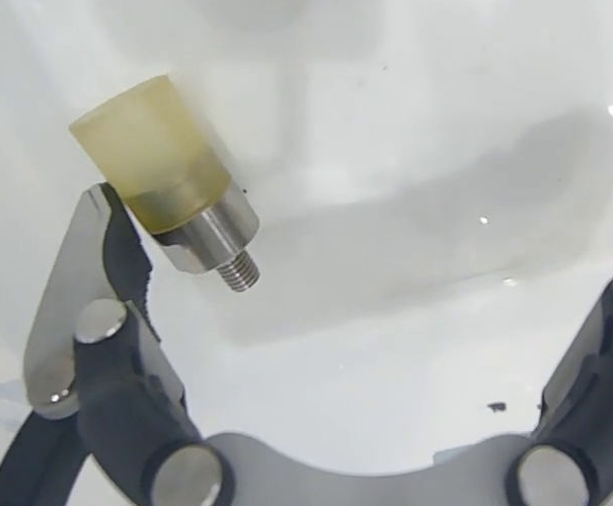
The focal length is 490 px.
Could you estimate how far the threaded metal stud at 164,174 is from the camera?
Around 116 mm

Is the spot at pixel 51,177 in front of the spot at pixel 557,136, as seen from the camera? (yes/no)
No

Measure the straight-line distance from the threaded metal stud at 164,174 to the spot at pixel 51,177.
Around 48 mm

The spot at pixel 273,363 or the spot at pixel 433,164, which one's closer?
The spot at pixel 433,164

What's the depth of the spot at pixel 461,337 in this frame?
Around 173 mm

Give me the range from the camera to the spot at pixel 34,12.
Around 118 mm

